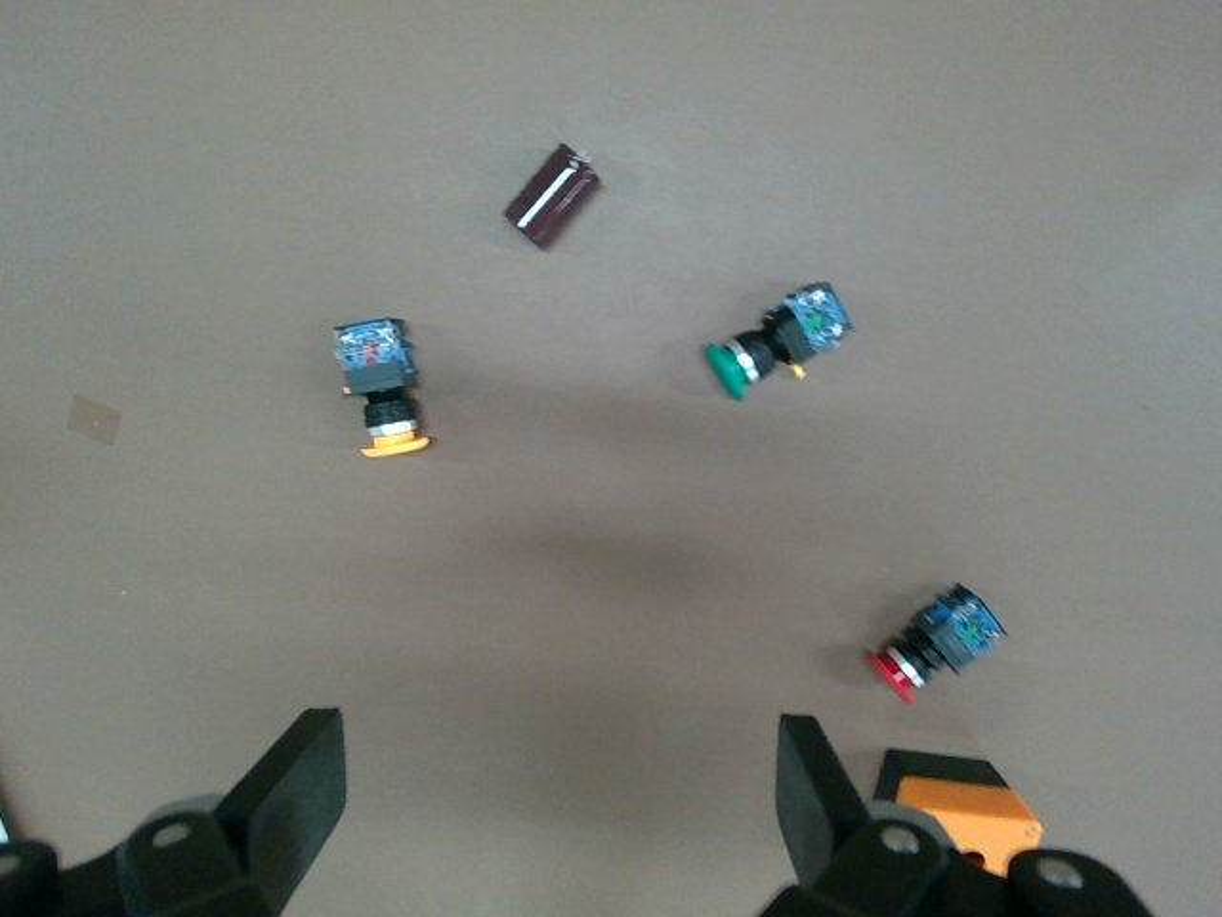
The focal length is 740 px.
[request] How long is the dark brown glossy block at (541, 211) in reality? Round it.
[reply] 2in end to end.
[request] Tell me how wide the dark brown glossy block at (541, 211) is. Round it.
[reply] Approximately 1in.
